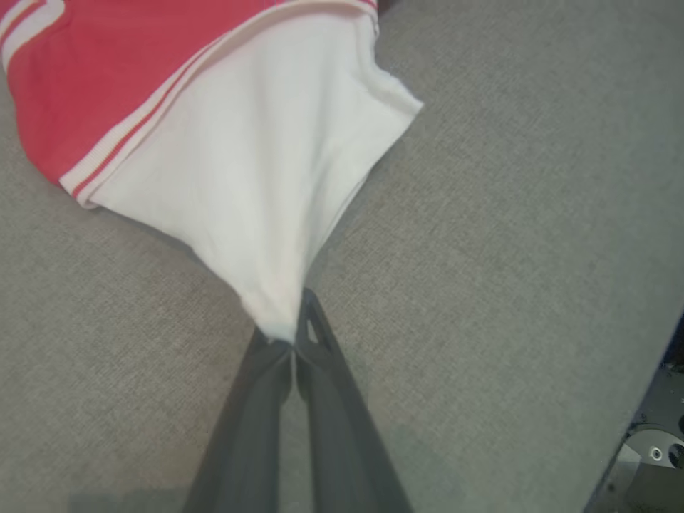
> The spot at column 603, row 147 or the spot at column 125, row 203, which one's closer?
the spot at column 125, row 203
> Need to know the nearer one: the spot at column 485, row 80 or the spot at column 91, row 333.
the spot at column 91, row 333
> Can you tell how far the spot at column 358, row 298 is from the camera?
14.8 cm
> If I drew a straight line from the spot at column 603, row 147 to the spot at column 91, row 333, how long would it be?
26.2 cm
